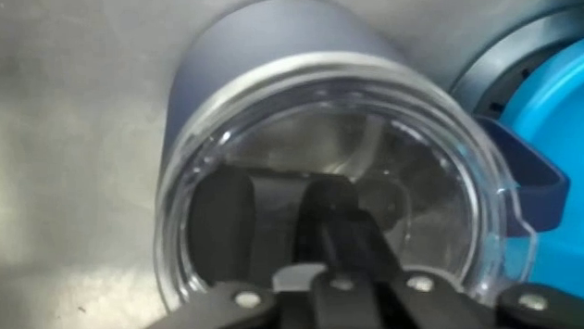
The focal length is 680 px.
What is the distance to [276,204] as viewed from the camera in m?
0.175

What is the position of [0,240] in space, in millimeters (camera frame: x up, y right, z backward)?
(-33, -128, -286)

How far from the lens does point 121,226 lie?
289mm

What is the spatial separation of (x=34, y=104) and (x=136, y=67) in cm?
4.4

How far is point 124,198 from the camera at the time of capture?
0.283m

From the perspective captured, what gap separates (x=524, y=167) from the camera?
0.726 ft

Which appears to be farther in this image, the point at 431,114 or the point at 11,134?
the point at 11,134

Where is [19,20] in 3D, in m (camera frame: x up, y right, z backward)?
(0.055, -0.103, -0.250)

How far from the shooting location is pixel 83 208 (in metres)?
0.283

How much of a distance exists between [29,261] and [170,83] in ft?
0.347

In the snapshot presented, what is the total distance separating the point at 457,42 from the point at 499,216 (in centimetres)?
9.8

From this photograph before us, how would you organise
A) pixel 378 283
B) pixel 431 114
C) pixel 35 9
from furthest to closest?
1. pixel 35 9
2. pixel 431 114
3. pixel 378 283

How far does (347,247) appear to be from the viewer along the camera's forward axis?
0.482 ft

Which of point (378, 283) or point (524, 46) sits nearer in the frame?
point (378, 283)

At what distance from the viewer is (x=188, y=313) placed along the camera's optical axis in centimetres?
11.4

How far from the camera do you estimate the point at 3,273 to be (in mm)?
293

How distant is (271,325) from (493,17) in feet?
0.606

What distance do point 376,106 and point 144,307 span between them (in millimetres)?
177

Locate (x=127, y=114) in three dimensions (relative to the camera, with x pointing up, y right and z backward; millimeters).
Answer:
(20, -66, -268)

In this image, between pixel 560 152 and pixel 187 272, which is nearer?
pixel 187 272

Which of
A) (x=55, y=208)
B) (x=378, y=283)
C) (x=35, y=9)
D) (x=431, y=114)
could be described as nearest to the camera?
(x=378, y=283)

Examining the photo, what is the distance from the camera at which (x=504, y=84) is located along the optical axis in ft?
0.875
